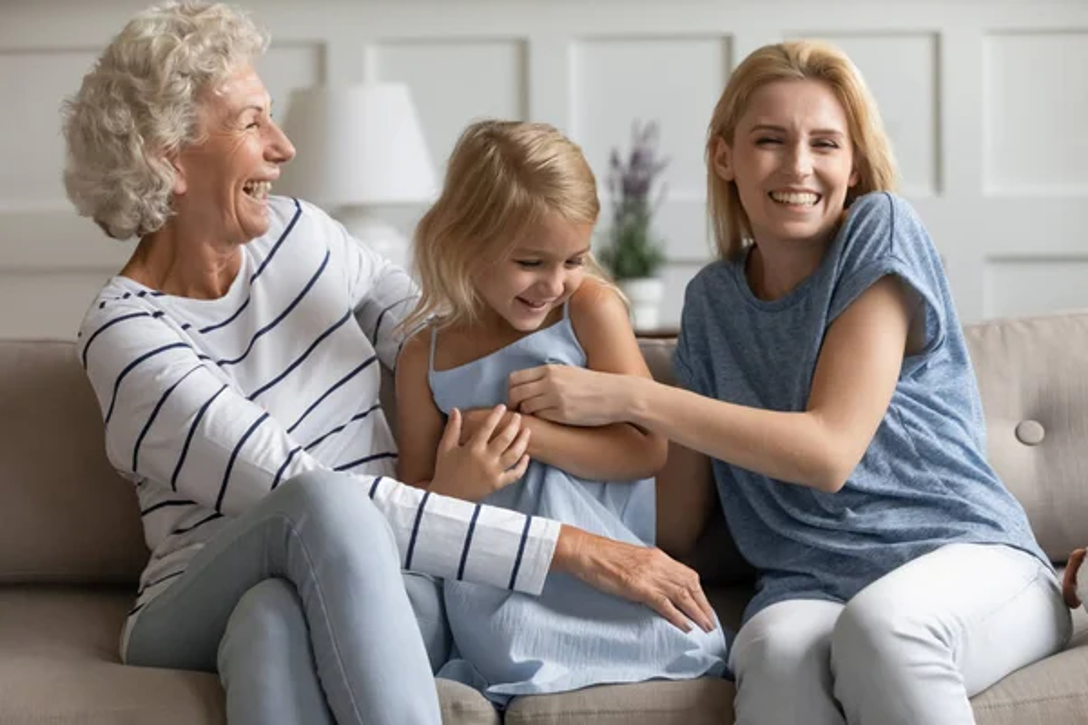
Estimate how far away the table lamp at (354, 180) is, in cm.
375.4
